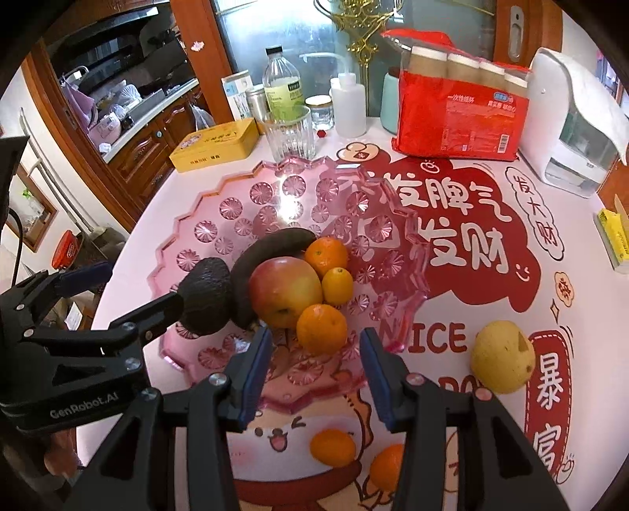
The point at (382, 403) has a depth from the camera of 7.7 centimeters.
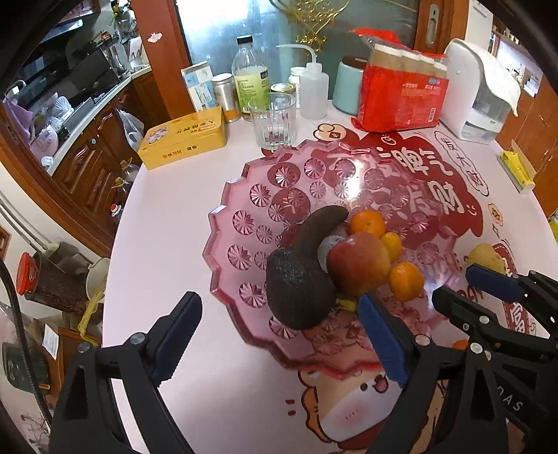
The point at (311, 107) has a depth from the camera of 39.7 centimeters.
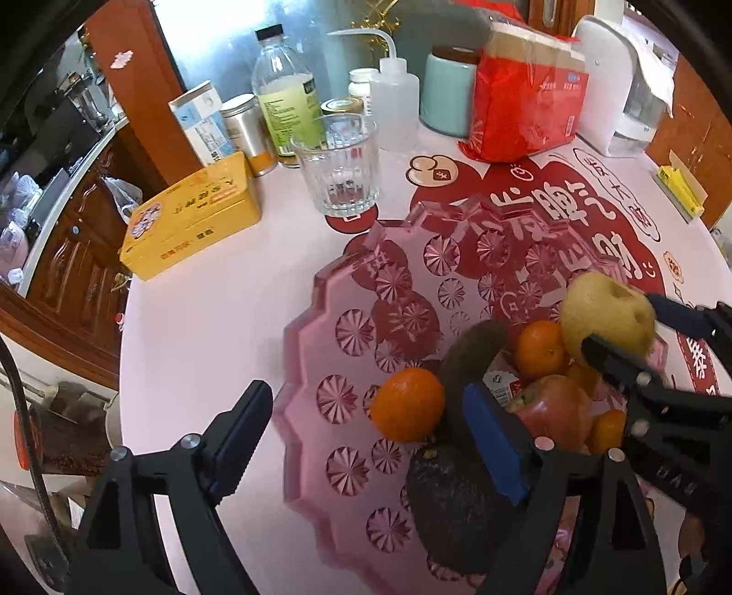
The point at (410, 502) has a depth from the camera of 11.7 centimeters.
